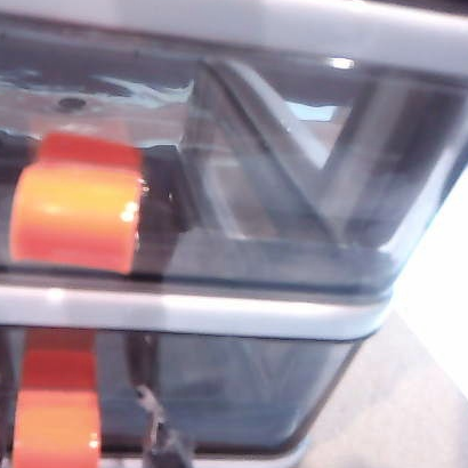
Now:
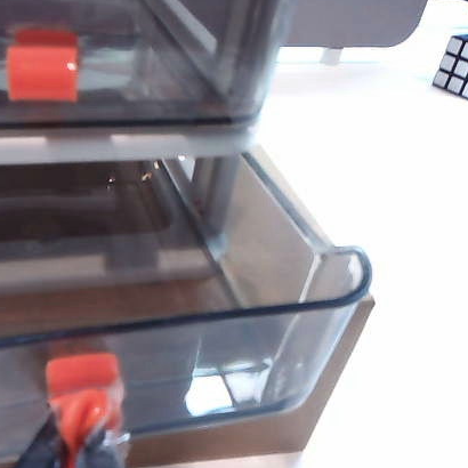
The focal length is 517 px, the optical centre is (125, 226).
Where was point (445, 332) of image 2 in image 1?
out of view
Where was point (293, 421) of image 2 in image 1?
out of view
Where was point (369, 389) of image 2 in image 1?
out of view
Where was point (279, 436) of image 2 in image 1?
out of view
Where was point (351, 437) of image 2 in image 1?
out of view
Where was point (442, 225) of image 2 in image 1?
out of view
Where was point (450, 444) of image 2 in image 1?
out of view
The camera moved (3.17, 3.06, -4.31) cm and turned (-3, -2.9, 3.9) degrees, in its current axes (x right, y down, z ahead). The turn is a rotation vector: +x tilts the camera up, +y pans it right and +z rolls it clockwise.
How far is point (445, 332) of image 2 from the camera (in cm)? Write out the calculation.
Match in image 1: out of view, so can't triangulate
Estimated depth ≈ 29.8 cm
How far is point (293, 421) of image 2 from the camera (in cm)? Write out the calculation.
Match in image 1: out of view, so can't triangulate
Estimated depth ≈ 21.3 cm
